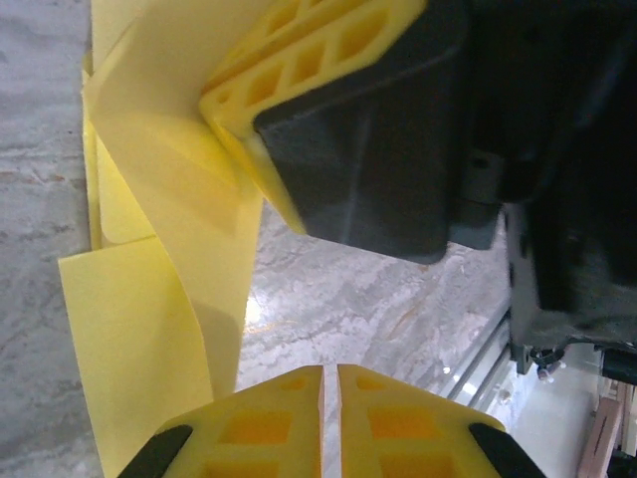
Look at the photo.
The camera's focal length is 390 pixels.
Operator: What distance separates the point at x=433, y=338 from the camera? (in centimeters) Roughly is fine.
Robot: 22
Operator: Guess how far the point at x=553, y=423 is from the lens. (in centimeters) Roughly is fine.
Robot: 47
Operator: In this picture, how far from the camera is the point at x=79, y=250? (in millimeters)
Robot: 87
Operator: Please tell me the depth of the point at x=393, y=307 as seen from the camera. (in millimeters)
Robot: 184
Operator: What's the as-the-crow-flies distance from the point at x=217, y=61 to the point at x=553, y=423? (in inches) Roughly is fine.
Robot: 22
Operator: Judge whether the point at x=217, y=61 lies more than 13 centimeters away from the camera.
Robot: no
